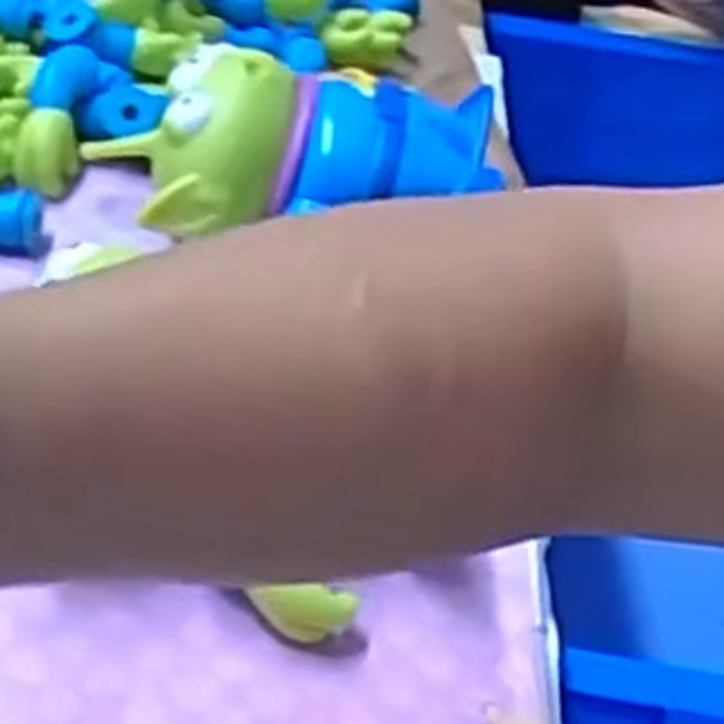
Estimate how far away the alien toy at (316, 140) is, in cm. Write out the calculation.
Opposite edges: (81, 156), (493, 93)
Physical size ≈ 15.8 cm
Apparent size = √((493 − 81)² + (156 − 93)²) = 417 px
Focal length ≈ 1450 px
Distance from the camera = focal length × physical size ÷ apparent size = 1450 × 15.8 ÷ 417 = 54.9 cm
